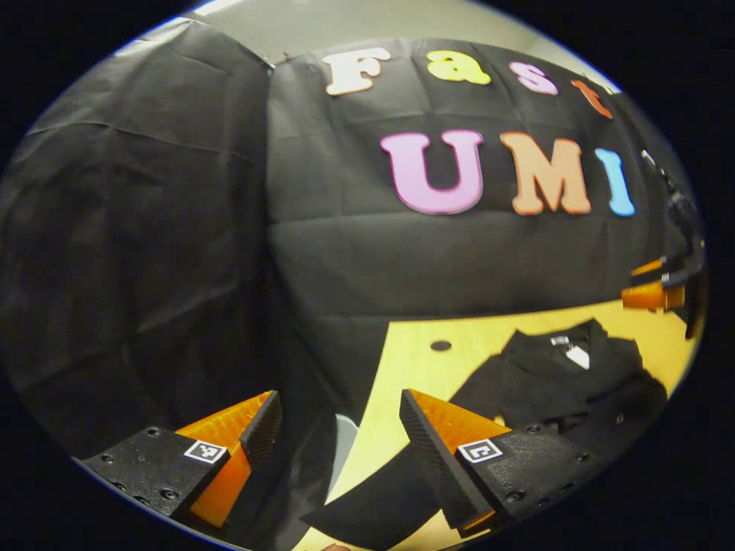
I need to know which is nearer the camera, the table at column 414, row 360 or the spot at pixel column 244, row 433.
The spot at pixel column 244, row 433.
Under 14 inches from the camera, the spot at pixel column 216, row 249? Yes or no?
No.
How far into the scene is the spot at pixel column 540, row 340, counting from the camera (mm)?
Around 442 millimetres.
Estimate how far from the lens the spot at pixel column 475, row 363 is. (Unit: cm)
Around 44.1 centimetres.
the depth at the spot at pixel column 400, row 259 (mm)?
Around 762 millimetres.
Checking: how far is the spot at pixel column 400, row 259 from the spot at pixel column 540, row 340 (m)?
Around 0.494 metres.
